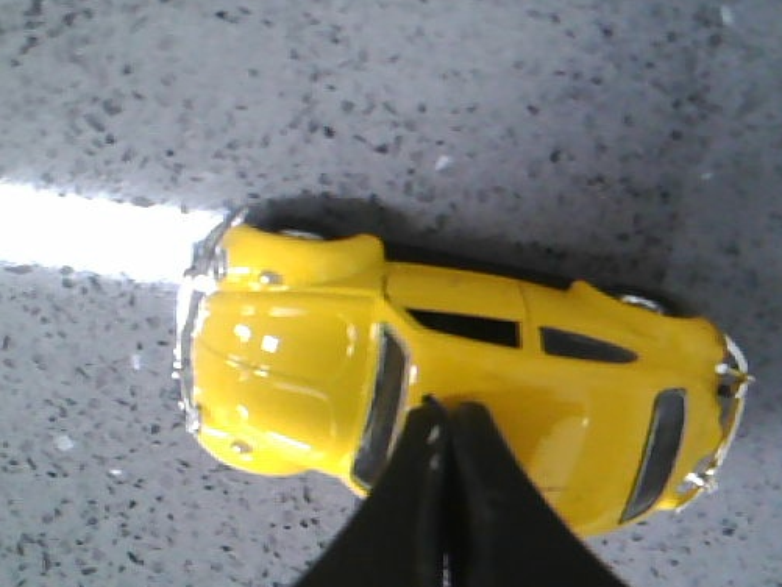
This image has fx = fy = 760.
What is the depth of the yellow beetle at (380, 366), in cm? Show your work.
True span ≈ 10.5 cm
Edge pixels: (178, 327), (733, 436)
Span in pixels = √((733 - 178)² + (436 - 327)²) = 566 px
Depth = focal length × true span / span in pixels = 760 × 10.5 / 566 = 14.1 cm
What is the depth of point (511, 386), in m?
0.13
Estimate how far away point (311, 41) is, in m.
0.15
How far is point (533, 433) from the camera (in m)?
0.13
